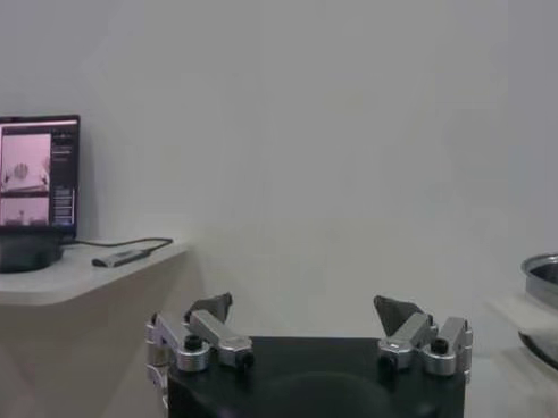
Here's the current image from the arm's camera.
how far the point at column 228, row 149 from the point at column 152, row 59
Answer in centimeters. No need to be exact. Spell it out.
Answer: twenty-three centimetres
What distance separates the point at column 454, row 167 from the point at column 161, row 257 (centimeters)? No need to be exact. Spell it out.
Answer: fifty-one centimetres
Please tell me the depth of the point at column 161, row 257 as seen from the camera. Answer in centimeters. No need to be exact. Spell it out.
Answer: sixty-one centimetres
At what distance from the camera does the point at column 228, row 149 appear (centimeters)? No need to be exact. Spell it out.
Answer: seventy-one centimetres
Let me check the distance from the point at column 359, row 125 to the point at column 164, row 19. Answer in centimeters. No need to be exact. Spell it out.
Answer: forty-two centimetres
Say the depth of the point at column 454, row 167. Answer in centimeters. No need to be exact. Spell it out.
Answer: sixty-three centimetres
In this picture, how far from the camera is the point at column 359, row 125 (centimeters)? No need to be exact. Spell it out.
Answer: sixty-six centimetres
